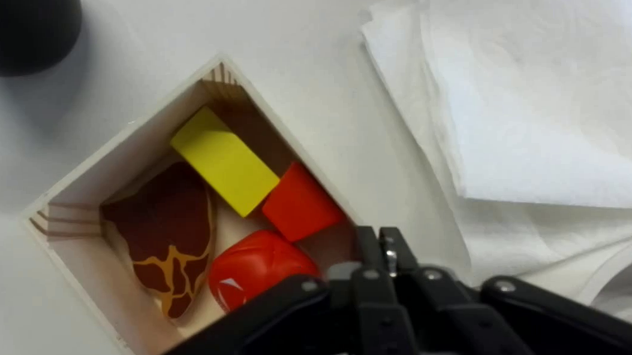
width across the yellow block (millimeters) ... 29
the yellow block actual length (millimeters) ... 60
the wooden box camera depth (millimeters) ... 227
